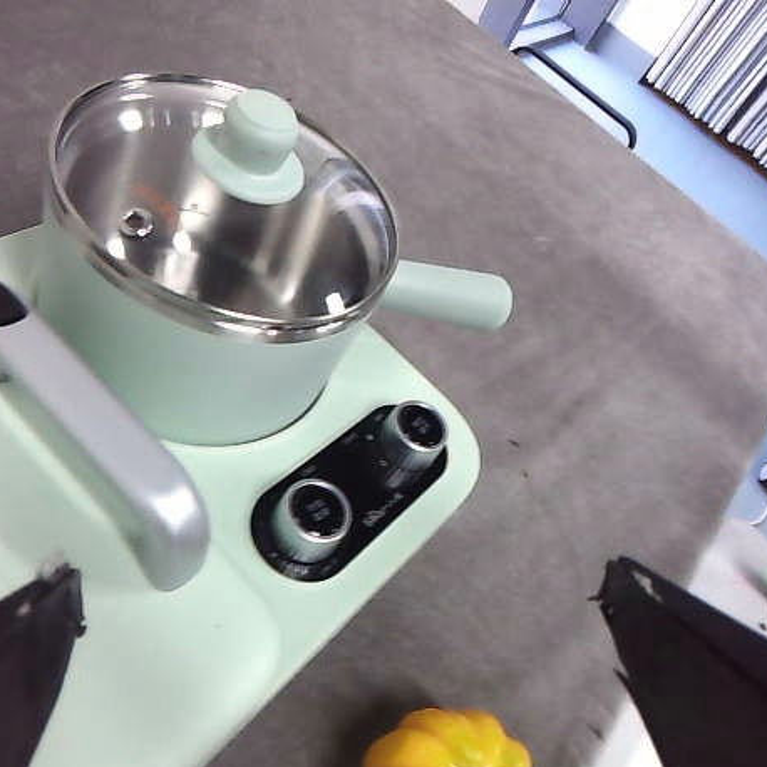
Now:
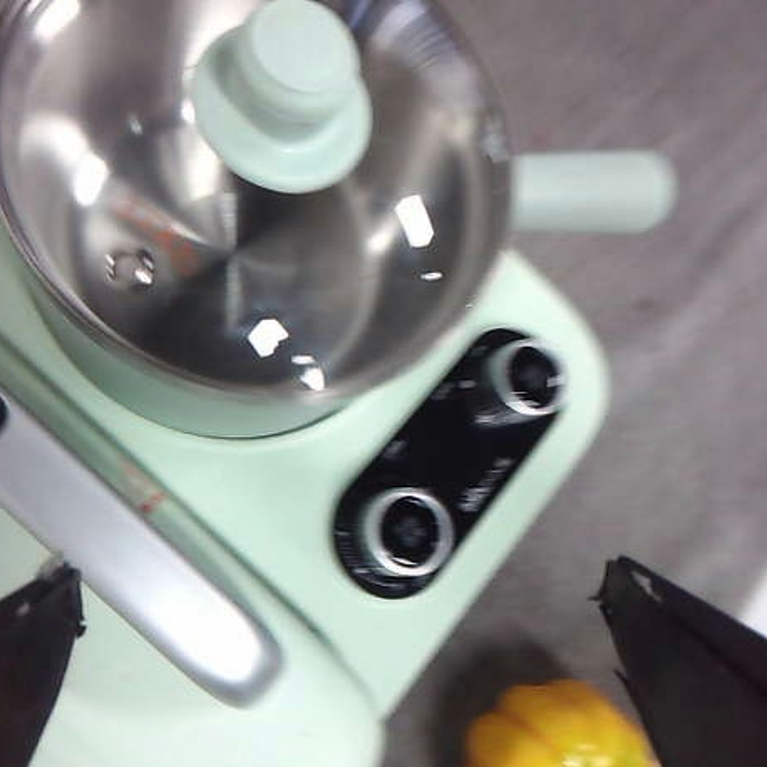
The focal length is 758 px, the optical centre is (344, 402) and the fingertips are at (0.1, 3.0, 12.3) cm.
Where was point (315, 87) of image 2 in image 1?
[274, 125]
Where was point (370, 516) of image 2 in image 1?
[285, 496]
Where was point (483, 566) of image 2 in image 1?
[380, 574]
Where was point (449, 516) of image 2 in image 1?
[351, 509]
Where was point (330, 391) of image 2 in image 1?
[262, 321]
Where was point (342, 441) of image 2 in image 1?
[264, 458]
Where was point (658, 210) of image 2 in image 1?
[506, 316]
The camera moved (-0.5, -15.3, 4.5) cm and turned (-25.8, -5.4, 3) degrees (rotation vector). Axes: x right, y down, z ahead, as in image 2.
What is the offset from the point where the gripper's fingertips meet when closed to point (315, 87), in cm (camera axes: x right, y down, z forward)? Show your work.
In image 1: (274, 125)
Lens distortion: small
Without the rotation = (274, 125) rotated by (25.8, 5.4, -3) degrees = (305, -371)
Disparity in y = -371 − 87 = -458 px
Pixels from centre = -371 − 402 = -773 px
Depth = (focal length × move down − pixels from centre × move ahead) ÷ disparity = (758 × (-15.3) − (-773) × 4.5) ÷ (-458) = (-11597.4 − (-3478.5)) ÷ (-458) = -8118.9 ÷ (-458) = 17.7 cm
Right of the camera = (x − centre x) × depth ÷ focal length = (315 − 344) × 17.7 ÷ 758 = -0.7 cm
Down from the camera = (y − centre y) × depth ÷ focal length = (87 − 402) × 17.7 ÷ 758 = -7.4 cm
Offset = (right, down, depth) − fingertips = (-0.7, -7.4, 17.7) − (0.1, 3.0, 12.3) = (-0.8, -10.4, 5.4) cm
Between the fingers? no
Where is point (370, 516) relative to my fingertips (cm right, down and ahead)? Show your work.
In image 1: (285, 496)
Lens distortion: small
Without the rotation = (285, 496) rotated by (25.8, 5.4, -3) degrees = (353, 146)
Disparity in y = 146 − 516 = -370 px
Pixels from centre = 146 − 402 = -256 px
Depth = (focal length × move down − pixels from centre × move ahead) ÷ disparity = (758 × (-15.3) − (-256) × 4.5) ÷ (-370) = (-11597.4 − (-1152)) ÷ (-370) = -10445.4 ÷ (-370) = 28.2 cm
Right of the camera = (x − centre x) × depth ÷ focal length = (370 − 344) × 28.2 ÷ 758 = 1.0 cm
Down from the camera = (y − centre y) × depth ÷ focal length = (516 − 402) × 28.2 ÷ 758 = 4.2 cm
Offset = (right, down, depth) − fingertips = (1.0, 4.2, 28.2) − (0.1, 3.0, 12.3) = (0.9, 1.2, 15.9) cm
Between the fingers? no
